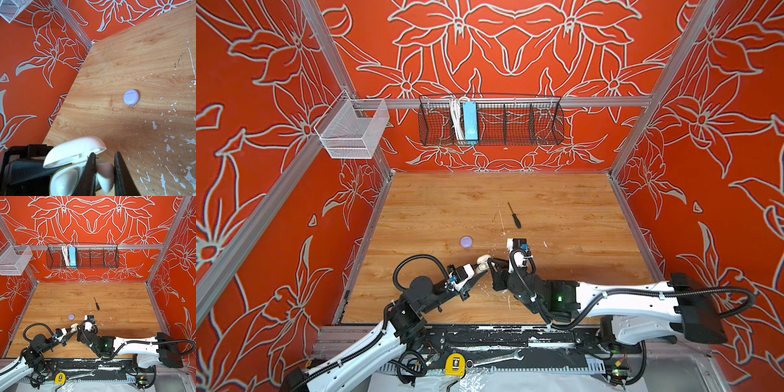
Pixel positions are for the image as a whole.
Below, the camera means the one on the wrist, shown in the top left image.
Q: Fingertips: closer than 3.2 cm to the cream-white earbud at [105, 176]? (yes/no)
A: yes
